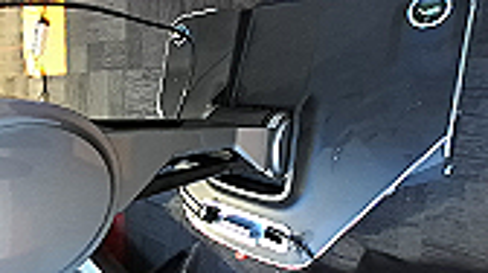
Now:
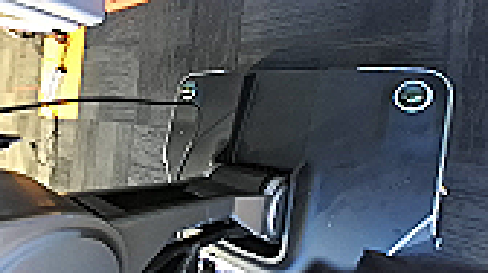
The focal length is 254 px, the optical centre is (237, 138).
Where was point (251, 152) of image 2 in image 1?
[250, 94]
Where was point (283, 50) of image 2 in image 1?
out of view
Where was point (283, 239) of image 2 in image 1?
[288, 174]
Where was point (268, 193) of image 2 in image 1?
[271, 126]
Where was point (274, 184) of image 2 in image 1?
[277, 118]
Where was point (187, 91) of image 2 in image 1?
[178, 35]
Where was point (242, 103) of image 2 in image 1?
[239, 43]
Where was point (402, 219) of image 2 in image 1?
[414, 144]
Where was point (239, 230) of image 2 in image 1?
[242, 164]
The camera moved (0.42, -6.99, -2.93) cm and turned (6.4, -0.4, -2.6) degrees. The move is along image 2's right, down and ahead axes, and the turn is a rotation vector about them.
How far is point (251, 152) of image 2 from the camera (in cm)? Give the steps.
Match in image 1: (250, 94)
Lens distortion: small
Without the rotation = (250, 94) rotated by (-6.4, 0.4, 2.6) degrees = (253, 123)
Disparity in y = 123 − 152 = -29 px
Pixels from centre = 123 − 138 = -15 px
Depth = (focal length × move down − pixels from centre × move ahead) ÷ disparity = (254 × (-6.99) − (-15) × (-2.93)) ÷ (-29) = (-1775.46 − 43.95) ÷ (-29) = -1819.41 ÷ (-29) = 62.7 cm
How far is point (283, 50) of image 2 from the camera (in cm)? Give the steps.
Match in image 1: out of view, so can't triangulate
Depth by eye ≈ 87.9 cm
